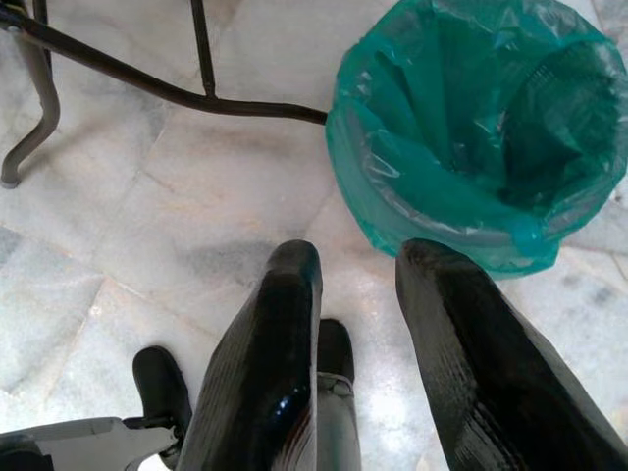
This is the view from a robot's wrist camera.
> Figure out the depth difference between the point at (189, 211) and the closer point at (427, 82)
about 10.0 inches
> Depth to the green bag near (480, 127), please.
about 20.6 inches
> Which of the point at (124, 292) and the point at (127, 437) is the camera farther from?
the point at (124, 292)
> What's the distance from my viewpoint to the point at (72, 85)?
about 29.2 inches
